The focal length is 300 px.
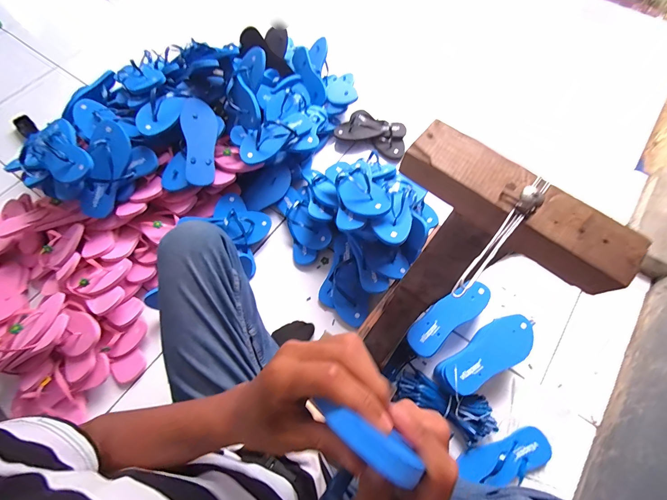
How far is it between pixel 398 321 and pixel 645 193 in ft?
2.951

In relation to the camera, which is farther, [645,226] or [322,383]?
[645,226]

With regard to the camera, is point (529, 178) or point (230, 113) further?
point (230, 113)

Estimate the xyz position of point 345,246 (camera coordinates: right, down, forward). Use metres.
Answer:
(0.032, -0.010, 0.802)

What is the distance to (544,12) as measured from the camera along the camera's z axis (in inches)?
63.42

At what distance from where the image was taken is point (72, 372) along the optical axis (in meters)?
0.663

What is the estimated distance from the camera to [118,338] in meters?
0.717

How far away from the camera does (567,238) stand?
0.837ft

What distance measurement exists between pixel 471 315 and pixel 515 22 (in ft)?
5.955

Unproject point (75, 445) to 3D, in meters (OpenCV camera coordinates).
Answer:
(-0.233, 0.177, 0.272)

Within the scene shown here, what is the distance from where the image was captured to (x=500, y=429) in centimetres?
67.8

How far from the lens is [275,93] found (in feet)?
3.036

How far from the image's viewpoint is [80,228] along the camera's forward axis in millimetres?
752

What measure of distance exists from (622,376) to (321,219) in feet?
2.638

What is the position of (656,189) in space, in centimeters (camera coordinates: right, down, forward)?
(92.4, -17.2, 86.3)

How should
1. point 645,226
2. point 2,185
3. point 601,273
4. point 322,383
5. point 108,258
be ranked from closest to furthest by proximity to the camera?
point 322,383
point 601,273
point 108,258
point 645,226
point 2,185

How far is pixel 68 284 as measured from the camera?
0.708m

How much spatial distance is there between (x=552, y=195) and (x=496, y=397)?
623 millimetres

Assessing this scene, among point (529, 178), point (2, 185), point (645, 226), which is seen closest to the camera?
point (529, 178)

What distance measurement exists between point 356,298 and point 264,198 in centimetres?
40.3

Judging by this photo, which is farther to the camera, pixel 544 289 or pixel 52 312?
pixel 544 289

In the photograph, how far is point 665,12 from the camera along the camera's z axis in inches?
63.36

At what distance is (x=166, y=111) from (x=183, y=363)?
0.650 meters
